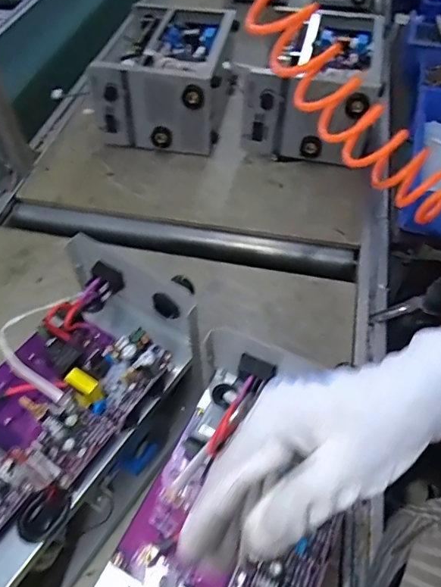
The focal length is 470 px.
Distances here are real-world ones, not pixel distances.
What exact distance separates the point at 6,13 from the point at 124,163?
93.2 cm

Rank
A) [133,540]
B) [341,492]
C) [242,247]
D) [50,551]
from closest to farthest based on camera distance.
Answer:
1. [341,492]
2. [133,540]
3. [50,551]
4. [242,247]

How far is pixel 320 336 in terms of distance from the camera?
0.643 meters

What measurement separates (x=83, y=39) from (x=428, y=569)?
160.1cm

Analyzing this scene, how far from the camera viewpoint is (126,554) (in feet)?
1.161

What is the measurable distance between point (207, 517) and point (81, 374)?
0.665ft

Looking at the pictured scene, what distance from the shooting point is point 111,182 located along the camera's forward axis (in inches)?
33.78

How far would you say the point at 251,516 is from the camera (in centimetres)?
21.8

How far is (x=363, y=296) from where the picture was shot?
2.270 feet

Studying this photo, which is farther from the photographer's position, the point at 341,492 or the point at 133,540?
the point at 133,540

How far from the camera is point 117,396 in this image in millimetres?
416

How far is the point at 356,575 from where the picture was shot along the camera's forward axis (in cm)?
47.7

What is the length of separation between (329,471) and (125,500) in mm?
363

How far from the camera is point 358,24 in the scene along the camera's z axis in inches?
36.19

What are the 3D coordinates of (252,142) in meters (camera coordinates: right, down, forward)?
(0.059, -0.277, 0.863)

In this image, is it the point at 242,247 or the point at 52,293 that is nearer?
the point at 52,293

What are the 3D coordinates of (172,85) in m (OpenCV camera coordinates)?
(-0.081, -0.350, 0.794)

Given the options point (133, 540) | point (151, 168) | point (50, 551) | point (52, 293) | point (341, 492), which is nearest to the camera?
point (341, 492)

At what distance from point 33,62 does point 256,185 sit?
126.7cm

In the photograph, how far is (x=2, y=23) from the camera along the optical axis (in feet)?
4.564

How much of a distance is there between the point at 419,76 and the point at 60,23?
56.01 inches

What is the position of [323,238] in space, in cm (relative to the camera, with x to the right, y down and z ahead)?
(16.5, -8.8, 76.3)

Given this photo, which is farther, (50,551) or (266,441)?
(50,551)
